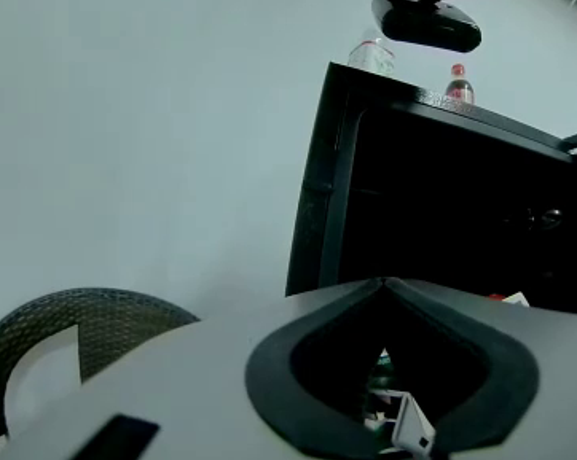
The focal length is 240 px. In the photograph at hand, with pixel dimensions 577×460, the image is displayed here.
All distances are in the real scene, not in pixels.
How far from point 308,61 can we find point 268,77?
0.519ft

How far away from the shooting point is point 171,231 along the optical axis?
0.806 m

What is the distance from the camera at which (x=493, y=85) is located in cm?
62.2

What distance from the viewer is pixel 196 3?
0.689m

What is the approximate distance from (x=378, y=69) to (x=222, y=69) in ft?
2.413

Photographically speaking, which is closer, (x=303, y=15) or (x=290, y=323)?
(x=290, y=323)

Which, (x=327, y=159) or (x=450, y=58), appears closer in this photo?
(x=327, y=159)

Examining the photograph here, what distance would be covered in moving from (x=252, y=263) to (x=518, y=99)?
4.075 ft

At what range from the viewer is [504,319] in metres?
0.056

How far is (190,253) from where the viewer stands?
80.0cm

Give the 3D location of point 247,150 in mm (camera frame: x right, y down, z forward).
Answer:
(-138, -246, 771)

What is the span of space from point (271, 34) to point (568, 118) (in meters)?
1.448

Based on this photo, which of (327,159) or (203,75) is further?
(203,75)

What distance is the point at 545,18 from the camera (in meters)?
0.483

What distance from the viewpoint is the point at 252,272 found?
775 mm

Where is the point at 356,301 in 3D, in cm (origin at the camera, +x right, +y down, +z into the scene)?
(2.5, 2.9, 9.5)

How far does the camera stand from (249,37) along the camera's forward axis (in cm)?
76.6
